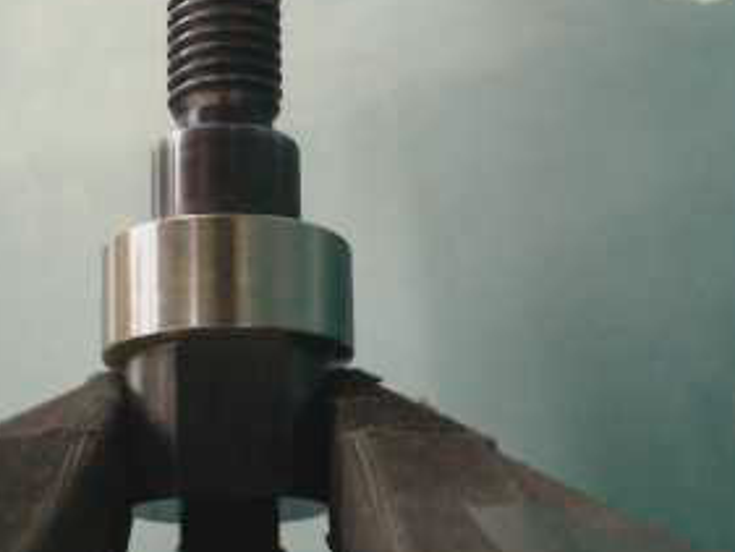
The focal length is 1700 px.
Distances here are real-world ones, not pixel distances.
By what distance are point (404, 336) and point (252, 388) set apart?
9.1cm

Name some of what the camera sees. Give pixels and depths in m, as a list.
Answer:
- washer (223,289): 0.155 m
- shaft (223,82): 0.164 m

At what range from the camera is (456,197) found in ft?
0.845

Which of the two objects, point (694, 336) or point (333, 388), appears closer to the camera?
point (333, 388)

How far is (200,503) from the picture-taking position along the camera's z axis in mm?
155

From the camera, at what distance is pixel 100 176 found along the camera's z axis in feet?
0.910

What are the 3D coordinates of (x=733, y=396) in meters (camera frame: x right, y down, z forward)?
(0.048, 0.016, 0.225)

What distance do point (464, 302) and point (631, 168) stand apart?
3.2 centimetres

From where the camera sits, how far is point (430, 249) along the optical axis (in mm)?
252

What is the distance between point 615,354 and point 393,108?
0.200 ft

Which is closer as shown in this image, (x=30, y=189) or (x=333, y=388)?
(x=333, y=388)

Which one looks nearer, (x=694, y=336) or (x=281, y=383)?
(x=281, y=383)

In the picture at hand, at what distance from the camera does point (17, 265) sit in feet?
0.885

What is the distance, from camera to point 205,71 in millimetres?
164

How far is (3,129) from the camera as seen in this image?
0.952 feet

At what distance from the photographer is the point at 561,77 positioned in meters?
0.267

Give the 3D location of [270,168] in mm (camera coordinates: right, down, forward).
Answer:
(-9, -10, 162)

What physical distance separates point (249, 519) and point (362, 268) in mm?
101
